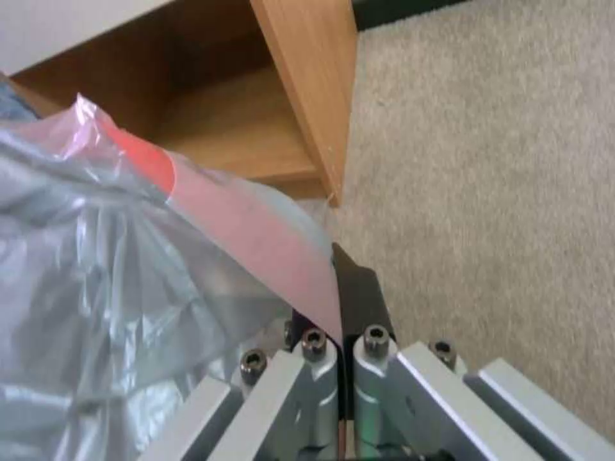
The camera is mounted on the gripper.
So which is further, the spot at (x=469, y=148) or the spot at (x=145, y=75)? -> spot at (x=145, y=75)
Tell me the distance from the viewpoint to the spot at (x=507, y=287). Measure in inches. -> 14.5
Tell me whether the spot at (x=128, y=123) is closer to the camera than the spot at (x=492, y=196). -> No.
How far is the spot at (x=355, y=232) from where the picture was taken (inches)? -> 17.9
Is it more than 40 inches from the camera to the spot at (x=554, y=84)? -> No.
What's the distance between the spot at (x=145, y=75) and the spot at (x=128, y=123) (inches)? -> 3.6
